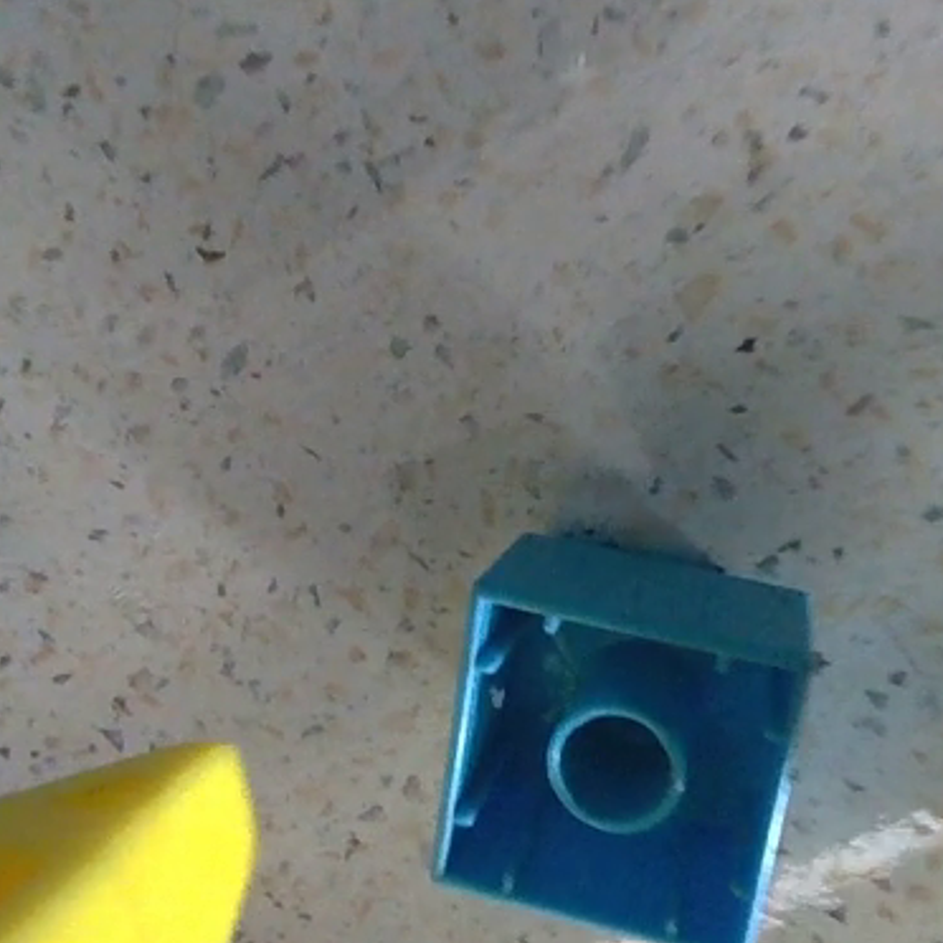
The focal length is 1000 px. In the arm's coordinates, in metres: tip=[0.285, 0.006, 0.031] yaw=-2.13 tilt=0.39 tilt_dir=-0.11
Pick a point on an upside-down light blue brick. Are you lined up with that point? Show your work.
Upside-down light blue brick: at (617, 779)
Spot straight below the gripper: (628, 779)
Offset right in the image: about -0.002 m
Offset up in the image: about -0.001 m
Image right, in the arm's axes = (cos(yaw), sin(yaw)) = (cos(-2.13), sin(-2.13)) = (-0.531, -0.848)
Image up, in the arm's axes = (-sin(yaw), cos(yaw)) = (0.848, -0.531)
Move = offset right * image right + offset up * image up = -0.002 * (-0.531, -0.848) + (-0.001) * (0.848, -0.531) = (0.000, 0.002) m
Target = tip + move = (0.285, 0.006) + (0.000, 0.002) = (0.285, 0.008) m
Length of the move = sqrt(0.000^2 + 0.002^2) = 0.002 m
Lined up (within 0.02 m)? 0.002 < 0.02, so yes
